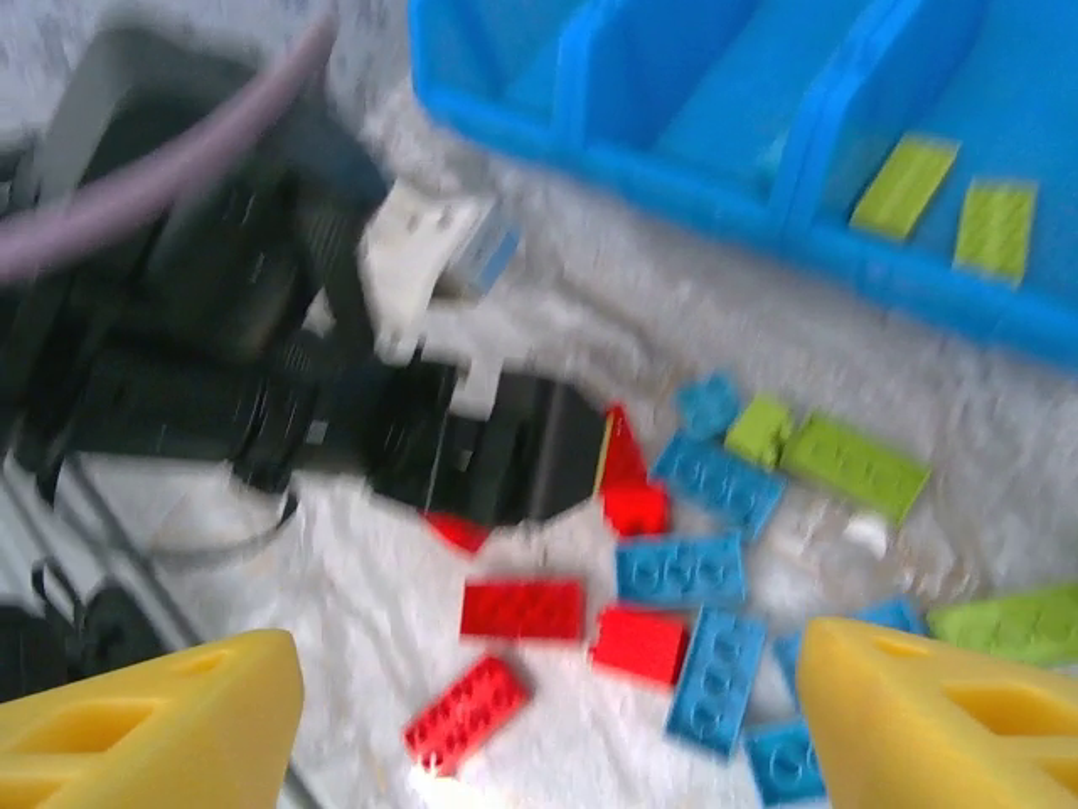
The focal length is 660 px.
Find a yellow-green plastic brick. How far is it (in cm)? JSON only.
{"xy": [893, 206], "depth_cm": 37.0}
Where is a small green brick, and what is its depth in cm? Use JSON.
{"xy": [1028, 627], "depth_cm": 28.3}
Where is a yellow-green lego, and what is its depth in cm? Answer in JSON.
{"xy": [997, 209], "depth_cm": 35.1}
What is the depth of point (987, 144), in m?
0.390
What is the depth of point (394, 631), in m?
0.386
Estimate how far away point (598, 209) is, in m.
0.467
